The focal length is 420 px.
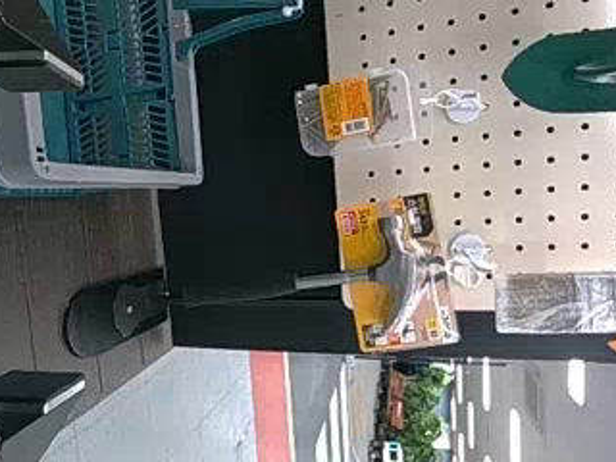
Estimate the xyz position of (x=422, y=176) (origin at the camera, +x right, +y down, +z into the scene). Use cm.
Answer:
(12.5, -6.1, 47.0)

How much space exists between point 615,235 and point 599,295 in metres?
0.112

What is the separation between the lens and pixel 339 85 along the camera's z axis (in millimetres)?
379

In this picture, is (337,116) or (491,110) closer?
(337,116)

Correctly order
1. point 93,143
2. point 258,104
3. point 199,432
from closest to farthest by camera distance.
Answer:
point 93,143 → point 258,104 → point 199,432

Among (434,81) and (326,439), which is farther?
(326,439)

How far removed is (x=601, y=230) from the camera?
0.440 m

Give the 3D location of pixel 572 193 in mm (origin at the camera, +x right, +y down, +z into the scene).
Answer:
(269, -39, 442)

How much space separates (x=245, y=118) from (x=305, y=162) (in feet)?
0.326

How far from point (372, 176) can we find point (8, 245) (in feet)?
1.266

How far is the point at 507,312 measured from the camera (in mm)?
377

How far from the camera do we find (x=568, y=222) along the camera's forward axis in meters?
0.446

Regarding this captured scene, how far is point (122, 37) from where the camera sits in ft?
1.433

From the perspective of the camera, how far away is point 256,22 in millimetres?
390

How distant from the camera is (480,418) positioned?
433.4 cm

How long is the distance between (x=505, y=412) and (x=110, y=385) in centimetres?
448.3

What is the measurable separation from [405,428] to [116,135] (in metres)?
5.293

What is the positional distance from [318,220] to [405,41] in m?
0.230

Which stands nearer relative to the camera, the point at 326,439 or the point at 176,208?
the point at 176,208

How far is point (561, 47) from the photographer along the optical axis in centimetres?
34.4

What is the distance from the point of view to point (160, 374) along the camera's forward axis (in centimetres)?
183.2

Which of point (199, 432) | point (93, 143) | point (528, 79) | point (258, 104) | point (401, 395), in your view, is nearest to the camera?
point (528, 79)

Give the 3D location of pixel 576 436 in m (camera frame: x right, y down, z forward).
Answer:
(2.137, 1.640, 3.476)
